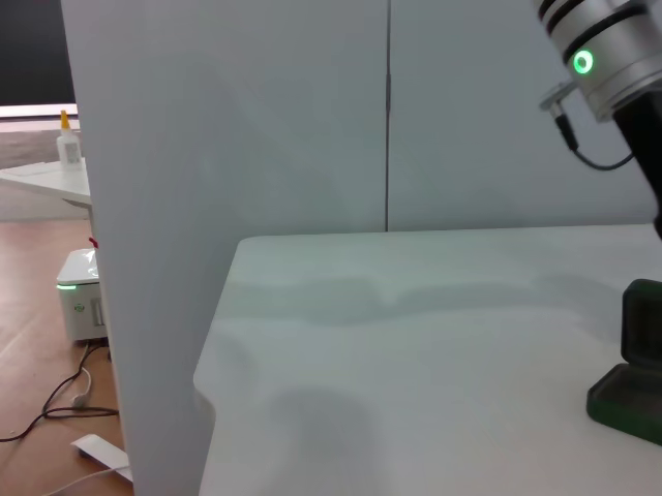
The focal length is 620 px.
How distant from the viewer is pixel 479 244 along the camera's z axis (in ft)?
2.64

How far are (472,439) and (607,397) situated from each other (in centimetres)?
10.2

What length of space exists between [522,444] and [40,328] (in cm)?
263.3

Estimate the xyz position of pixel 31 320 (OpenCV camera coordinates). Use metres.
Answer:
(-1.317, 0.307, 2.719)

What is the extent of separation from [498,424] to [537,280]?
29.3cm

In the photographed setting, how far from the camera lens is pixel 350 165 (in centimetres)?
83.1

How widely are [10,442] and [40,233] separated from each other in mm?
2264

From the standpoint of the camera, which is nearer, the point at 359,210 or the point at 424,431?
the point at 424,431

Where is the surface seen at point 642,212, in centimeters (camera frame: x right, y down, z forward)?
(43.9, -5.4, 91.0)

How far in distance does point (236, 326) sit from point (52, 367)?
206.5 centimetres

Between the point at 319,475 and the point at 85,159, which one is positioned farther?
the point at 85,159

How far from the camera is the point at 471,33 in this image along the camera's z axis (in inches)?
31.03

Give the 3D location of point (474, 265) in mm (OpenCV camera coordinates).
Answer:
(159, 18, 734)

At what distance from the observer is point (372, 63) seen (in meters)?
0.79

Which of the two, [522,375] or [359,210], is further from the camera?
[359,210]

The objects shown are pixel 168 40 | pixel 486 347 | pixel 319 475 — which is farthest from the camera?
pixel 168 40

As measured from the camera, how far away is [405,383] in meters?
0.48

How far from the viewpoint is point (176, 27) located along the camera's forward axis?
0.76 meters

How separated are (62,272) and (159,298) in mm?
1922

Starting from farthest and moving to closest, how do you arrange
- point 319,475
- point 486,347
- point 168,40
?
point 168,40 → point 486,347 → point 319,475

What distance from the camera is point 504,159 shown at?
33.66 inches

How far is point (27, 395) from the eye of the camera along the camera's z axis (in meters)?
2.16

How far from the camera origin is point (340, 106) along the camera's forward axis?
802 mm
